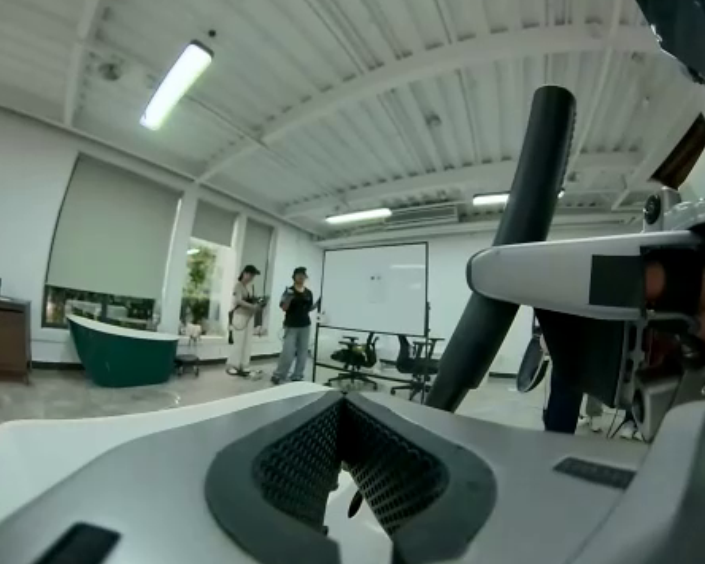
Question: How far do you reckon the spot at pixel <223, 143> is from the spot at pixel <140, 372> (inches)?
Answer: Around 108 in.

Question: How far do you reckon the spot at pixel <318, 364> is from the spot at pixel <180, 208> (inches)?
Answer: Around 113 in.

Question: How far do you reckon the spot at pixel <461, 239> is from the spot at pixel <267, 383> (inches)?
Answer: Around 155 in.

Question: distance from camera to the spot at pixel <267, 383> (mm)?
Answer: The depth is 2857 mm.

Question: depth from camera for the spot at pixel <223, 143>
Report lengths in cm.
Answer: Its depth is about 239 cm.

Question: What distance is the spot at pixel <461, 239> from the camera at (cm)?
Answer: Its depth is about 412 cm.

